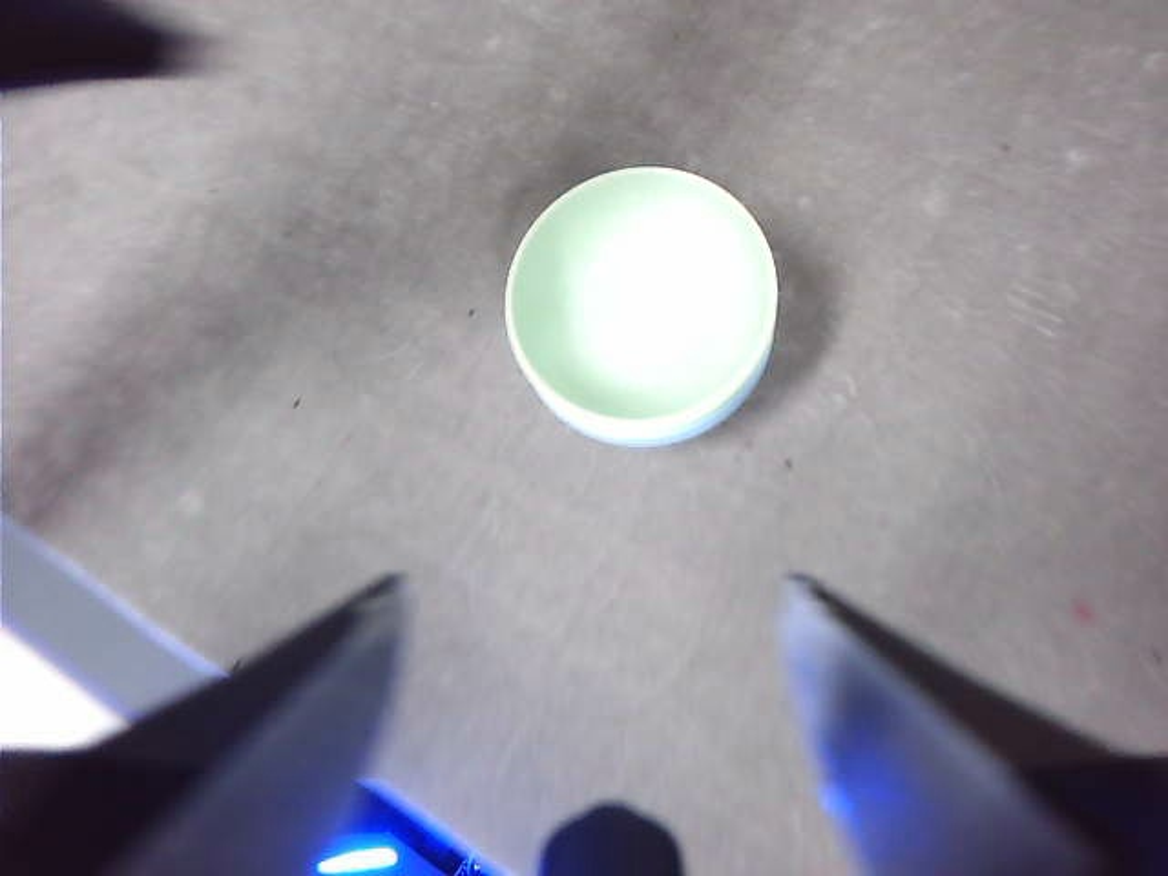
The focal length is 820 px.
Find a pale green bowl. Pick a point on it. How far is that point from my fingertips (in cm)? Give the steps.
Where the fingertips would meet: at (597, 593), depth ~ 13.4 cm
Pale green bowl: at (643, 283), depth ~ 48.3 cm
Ahead = object depth - fingertip depth = 48.3 - 13.4 = 34.9 cm
Right of the fingertips ~ 2.6 cm
Down from the fingertips ~ -11.5 cm
Total distance = sqrt(ahead**2 + right**2 + down**2) = sqrt(34.9**2 + 2.6**2 + (-11.5)**2) = 36.8 cm
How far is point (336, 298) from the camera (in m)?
0.530
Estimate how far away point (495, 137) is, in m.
0.550
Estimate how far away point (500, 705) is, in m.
0.437
